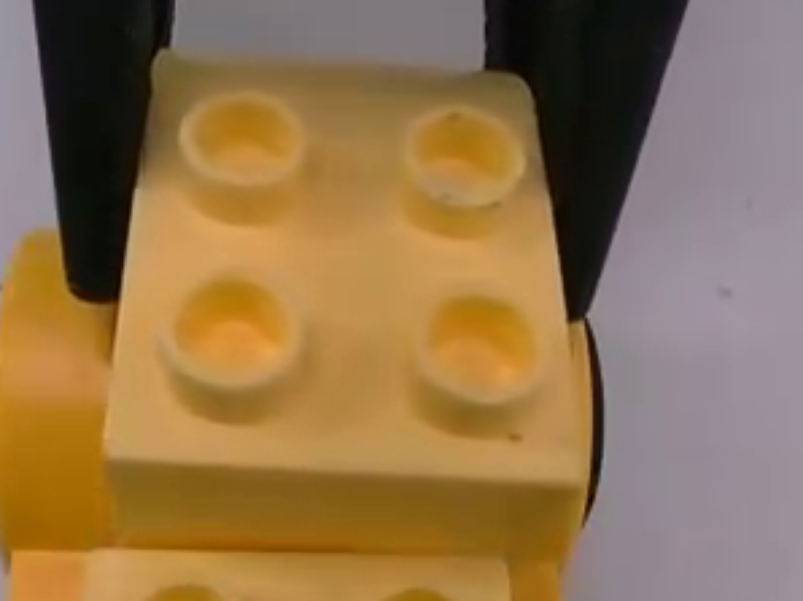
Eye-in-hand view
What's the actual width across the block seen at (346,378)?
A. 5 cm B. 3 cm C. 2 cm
B. 3 cm
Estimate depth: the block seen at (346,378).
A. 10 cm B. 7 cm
B. 7 cm
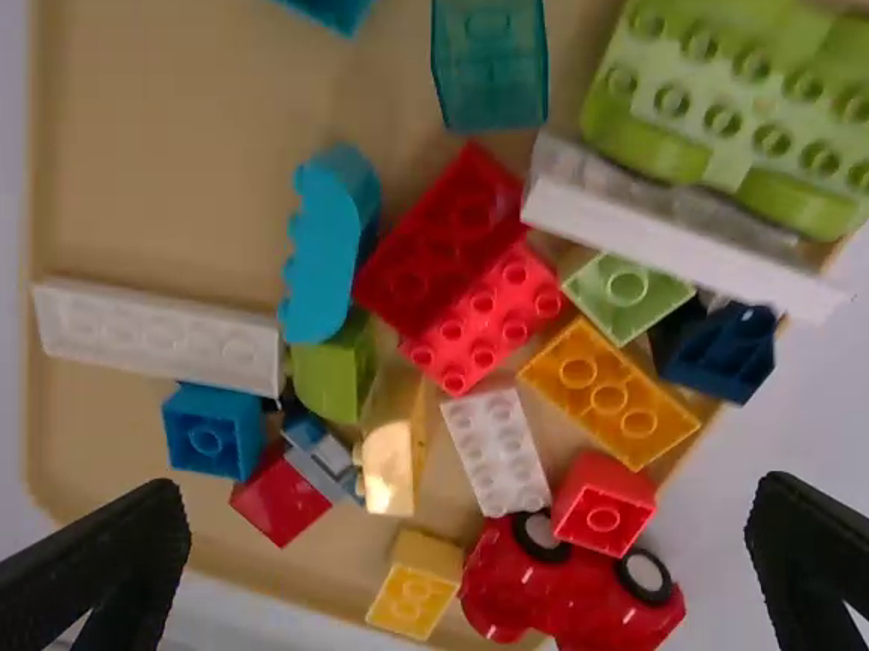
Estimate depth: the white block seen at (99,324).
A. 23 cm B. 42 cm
A. 23 cm
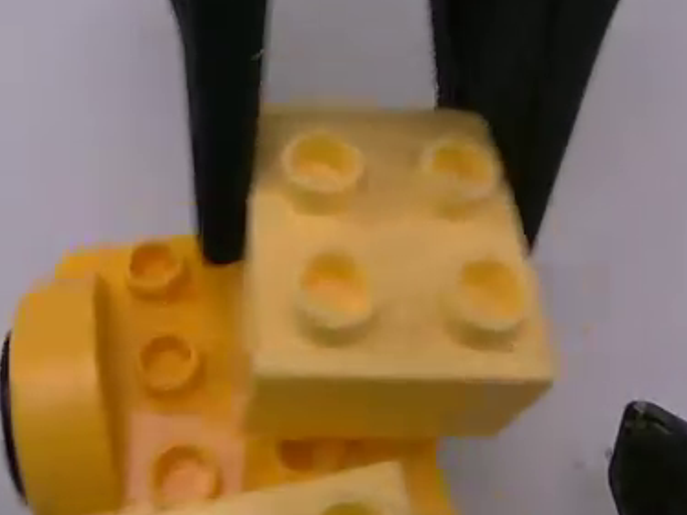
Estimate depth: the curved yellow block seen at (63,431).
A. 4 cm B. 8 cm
B. 8 cm
